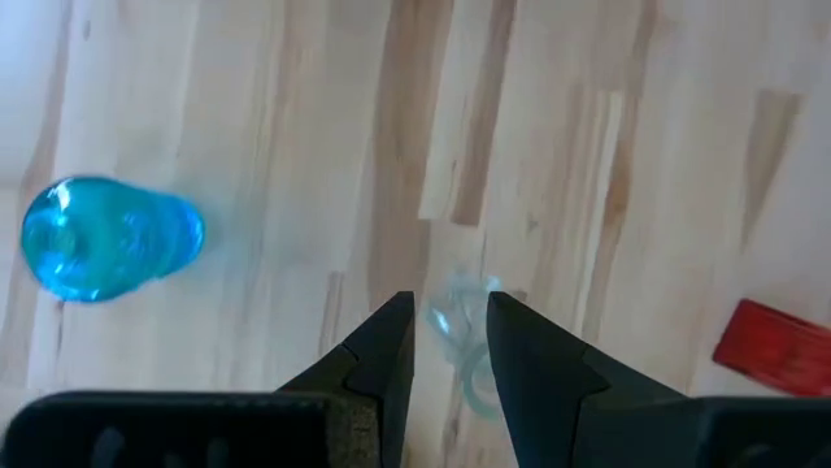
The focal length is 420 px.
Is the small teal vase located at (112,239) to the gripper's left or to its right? From what I can see, left.
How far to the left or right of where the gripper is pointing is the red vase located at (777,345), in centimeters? For the red vase located at (777,345): 22.0 cm right.
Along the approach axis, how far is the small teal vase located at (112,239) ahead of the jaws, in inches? About 4.3 in.
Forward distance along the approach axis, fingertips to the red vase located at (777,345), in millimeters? About 132 mm.
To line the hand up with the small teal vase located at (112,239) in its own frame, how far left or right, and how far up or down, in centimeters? The in-plane displacement from the gripper axis to the small teal vase located at (112,239) amounts to 17.2 cm left and 2.1 cm down.
